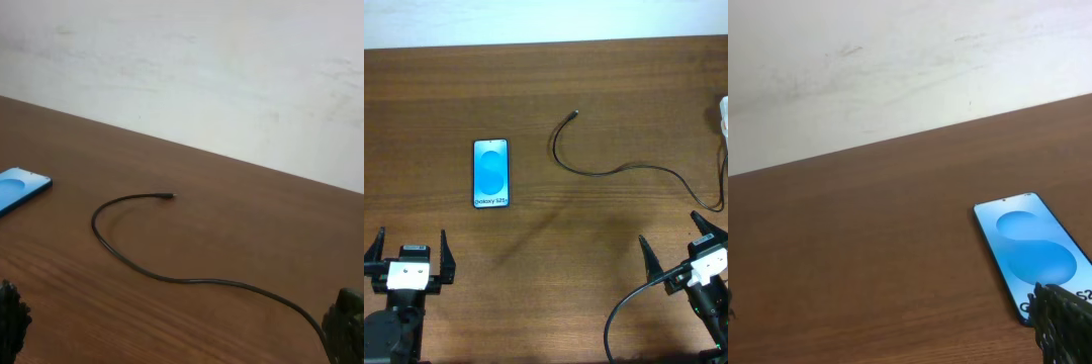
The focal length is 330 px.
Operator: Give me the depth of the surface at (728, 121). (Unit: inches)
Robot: 23.3 in.
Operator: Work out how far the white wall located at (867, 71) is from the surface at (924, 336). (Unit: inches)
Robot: 17.4 in.
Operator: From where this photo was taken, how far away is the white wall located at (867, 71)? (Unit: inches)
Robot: 22.3 in.
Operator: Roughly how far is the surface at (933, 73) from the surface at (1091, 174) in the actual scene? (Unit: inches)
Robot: 11.9 in.
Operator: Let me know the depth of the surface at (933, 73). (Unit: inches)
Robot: 22.7 in.
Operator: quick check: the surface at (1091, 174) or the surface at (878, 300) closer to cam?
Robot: The surface at (878, 300).
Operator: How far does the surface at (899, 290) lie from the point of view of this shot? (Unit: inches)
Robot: 12.4 in.
